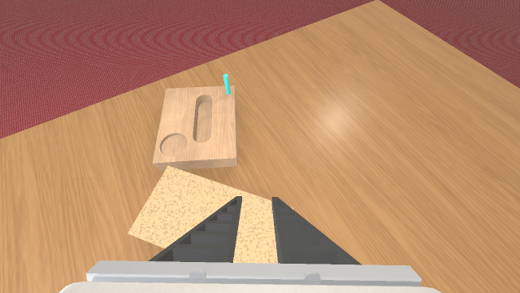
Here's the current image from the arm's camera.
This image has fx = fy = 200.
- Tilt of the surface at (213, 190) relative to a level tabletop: 0°
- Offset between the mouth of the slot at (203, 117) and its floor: 2 cm
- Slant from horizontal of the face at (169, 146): 0°
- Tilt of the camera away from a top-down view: 28°
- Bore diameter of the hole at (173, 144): 4 cm
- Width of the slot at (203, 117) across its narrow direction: 3 cm
